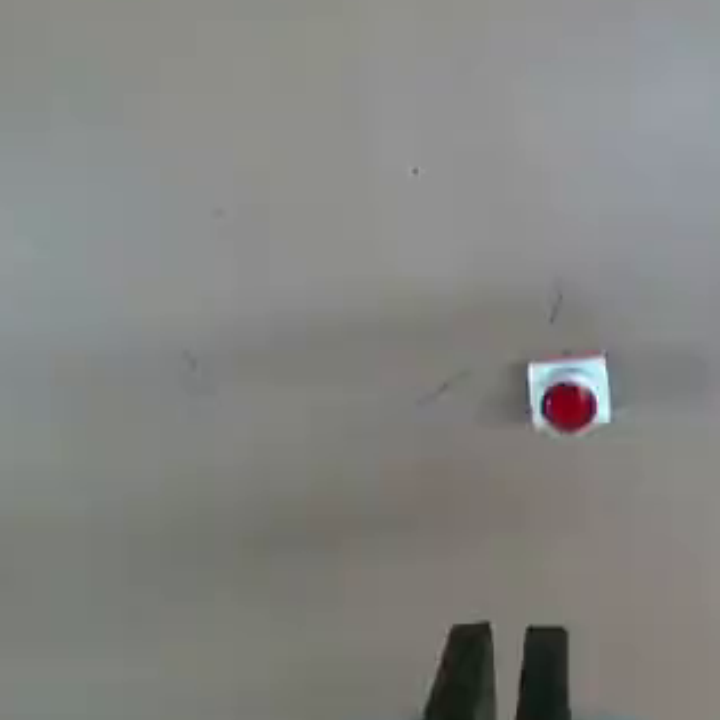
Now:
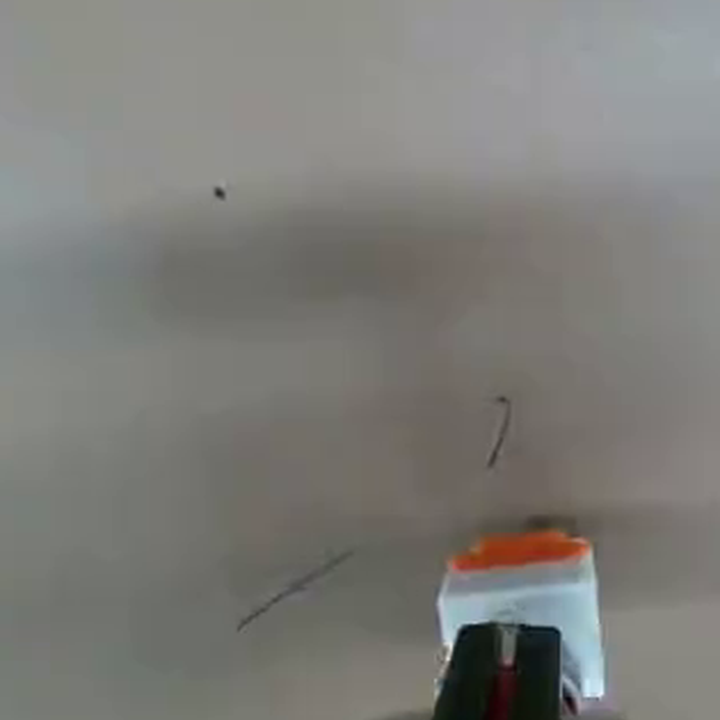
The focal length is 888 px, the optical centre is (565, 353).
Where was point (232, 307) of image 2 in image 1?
[421, 230]
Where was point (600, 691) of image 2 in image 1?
[610, 416]
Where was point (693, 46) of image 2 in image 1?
[664, 99]
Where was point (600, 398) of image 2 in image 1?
[614, 283]
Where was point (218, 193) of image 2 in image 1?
[418, 170]
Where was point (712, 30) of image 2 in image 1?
[674, 91]
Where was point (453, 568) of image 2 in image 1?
[536, 361]
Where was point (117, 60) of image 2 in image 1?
[372, 101]
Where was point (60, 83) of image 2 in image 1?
[342, 112]
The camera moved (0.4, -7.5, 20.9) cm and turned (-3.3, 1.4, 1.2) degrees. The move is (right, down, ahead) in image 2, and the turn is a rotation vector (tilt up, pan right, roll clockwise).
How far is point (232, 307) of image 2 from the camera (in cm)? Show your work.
In image 1: (421, 230)
Lens distortion: small
With the camera's turn undone = (421, 230) rotated by (3.3, -1.4, -1.2) degrees = (394, 180)
Parallax in x = 394 - 232 = 162 px
Pixels from centre = 394 - 565 = -171 px
Depth = (focal length * move right - pixels from centre * move ahead) / parallax = (888 * 0.4 - (-171) * 20.9) / 162 = (355.2 - (-3573.9)) / 162 = 3929.1 / 162 = 24.3 cm
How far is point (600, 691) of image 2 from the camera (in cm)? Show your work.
In image 1: (610, 416)
Lens distortion: small
With the camera's turn undone = (610, 416) rotated by (3.3, -1.4, -1.2) degrees = (589, 364)
Parallax in y = 364 - 691 = -327 px
Pixels from centre = 364 - 353 = 11 px
Depth = (focal length * move down - pixels from centre * move ahead) / parallax = (888 * (-7.5) - 11 * 20.9) / (-327) = (-6660 - 229.9) / (-327) = -6889.9 / (-327) = 21.1 cm
